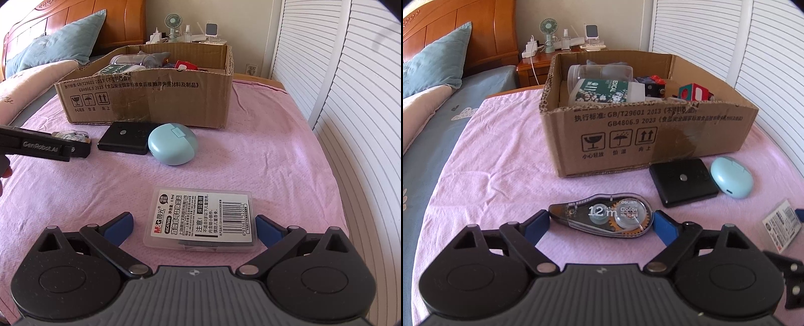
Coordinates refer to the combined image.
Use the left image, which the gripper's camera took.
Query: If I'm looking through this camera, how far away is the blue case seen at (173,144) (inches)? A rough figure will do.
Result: Roughly 7 in from the viewpoint.
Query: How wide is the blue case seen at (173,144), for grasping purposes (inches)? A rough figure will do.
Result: Somewhere near 2 in.
